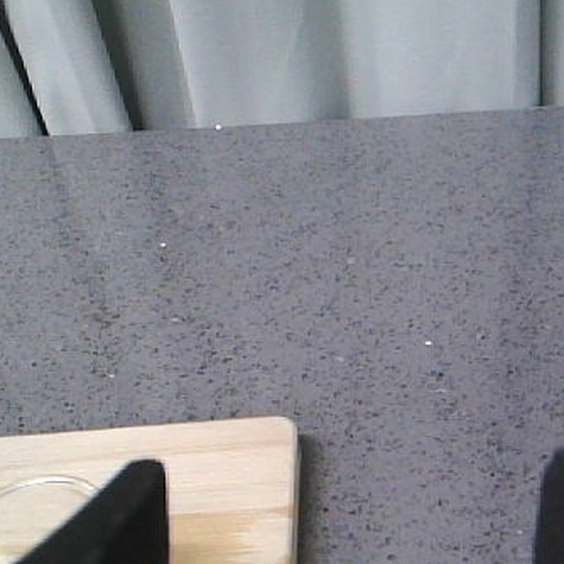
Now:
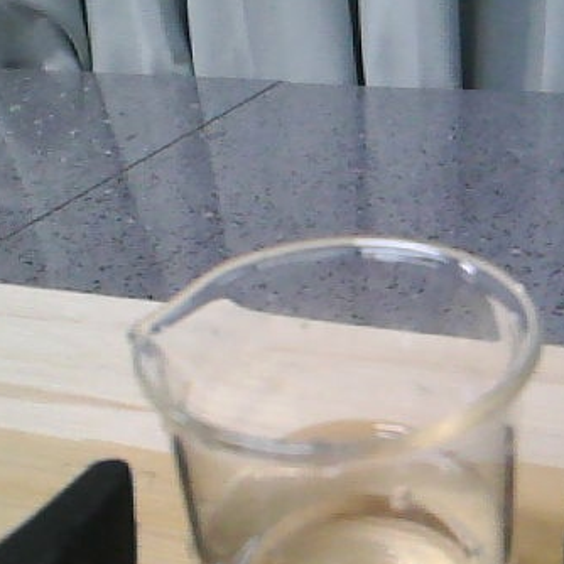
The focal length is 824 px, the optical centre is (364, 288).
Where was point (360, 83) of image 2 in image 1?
[43, 132]
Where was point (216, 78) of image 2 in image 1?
out of view
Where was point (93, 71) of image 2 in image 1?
out of view
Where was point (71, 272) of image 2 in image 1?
out of view
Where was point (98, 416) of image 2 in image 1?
out of view
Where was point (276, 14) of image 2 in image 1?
out of view
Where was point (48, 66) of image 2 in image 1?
out of view
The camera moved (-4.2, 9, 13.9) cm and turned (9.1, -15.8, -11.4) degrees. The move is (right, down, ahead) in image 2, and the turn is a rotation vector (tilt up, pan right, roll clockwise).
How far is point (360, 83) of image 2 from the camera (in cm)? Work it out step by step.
Same point in image 1: (43, 132)
Lens distortion: small
Without the rotation = (43, 132) rotated by (-9.1, 15.8, 11.4) degrees = (309, 236)
Disparity in y = 236 - 83 = 153 px
Pixels from centre = 236 - 288 = -52 px
Depth = (focal length × move down - pixels from centre × move ahead) / disparity = (824 × 9 - (-52) × 13.9) / 153 = (7416 - (-722.8)) / 153 = 8138.8 / 153 = 53.2 cm
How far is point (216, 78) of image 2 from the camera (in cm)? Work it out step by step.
Same point in image 1: out of view, so can't triangulate
Depth by eye ≈ 56.0 cm
